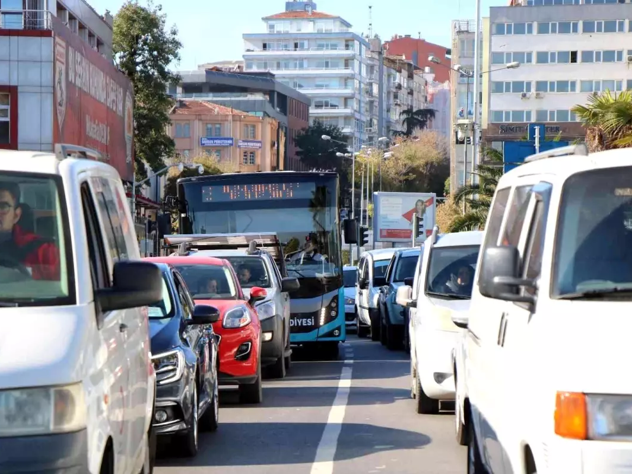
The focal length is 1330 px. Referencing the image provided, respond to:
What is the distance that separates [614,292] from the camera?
5.24 m

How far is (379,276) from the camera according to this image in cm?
3218

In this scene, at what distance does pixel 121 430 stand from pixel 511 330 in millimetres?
1798

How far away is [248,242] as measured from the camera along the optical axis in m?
21.2

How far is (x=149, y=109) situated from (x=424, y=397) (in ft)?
204

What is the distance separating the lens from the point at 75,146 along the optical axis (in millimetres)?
6490

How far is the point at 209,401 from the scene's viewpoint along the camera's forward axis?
1120cm

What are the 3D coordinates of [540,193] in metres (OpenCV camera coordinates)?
(1.00, -0.20, 5.93)

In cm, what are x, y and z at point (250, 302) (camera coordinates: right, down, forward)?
(-78, 78, 1567)

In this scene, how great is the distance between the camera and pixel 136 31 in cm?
7177

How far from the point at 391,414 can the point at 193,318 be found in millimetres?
3259

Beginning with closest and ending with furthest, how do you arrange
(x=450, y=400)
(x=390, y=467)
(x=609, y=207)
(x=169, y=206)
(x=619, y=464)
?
(x=619, y=464), (x=609, y=207), (x=390, y=467), (x=450, y=400), (x=169, y=206)

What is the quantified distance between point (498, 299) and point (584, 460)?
1.26m

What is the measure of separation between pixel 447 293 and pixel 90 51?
49.3 metres

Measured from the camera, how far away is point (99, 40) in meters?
72.2

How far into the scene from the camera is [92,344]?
206 inches

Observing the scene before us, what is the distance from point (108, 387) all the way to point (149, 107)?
68914mm

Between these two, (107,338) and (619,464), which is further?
(107,338)

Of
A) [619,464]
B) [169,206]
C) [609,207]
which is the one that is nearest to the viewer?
[619,464]

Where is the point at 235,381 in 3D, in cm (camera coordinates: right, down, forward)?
(-84, 151, 1387)

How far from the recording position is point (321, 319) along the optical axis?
22581 millimetres

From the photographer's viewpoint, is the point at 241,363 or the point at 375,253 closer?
the point at 241,363

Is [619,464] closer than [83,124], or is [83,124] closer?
[619,464]
